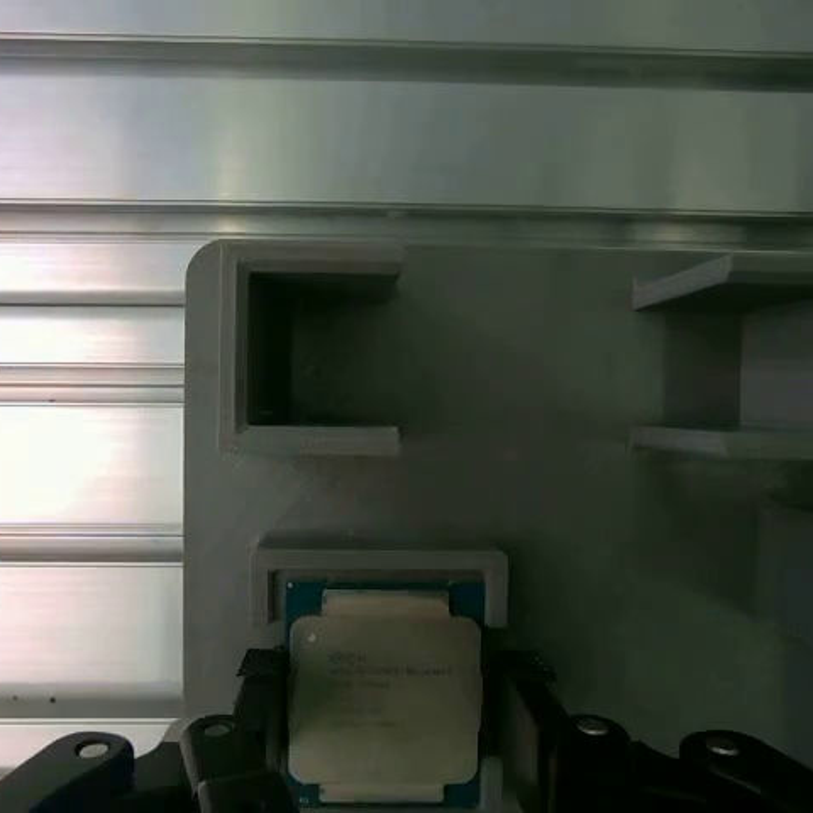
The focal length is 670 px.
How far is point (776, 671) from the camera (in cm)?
16.5
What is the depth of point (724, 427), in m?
0.161
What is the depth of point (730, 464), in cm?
16.3
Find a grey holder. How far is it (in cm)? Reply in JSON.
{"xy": [778, 371], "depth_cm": 14.8}
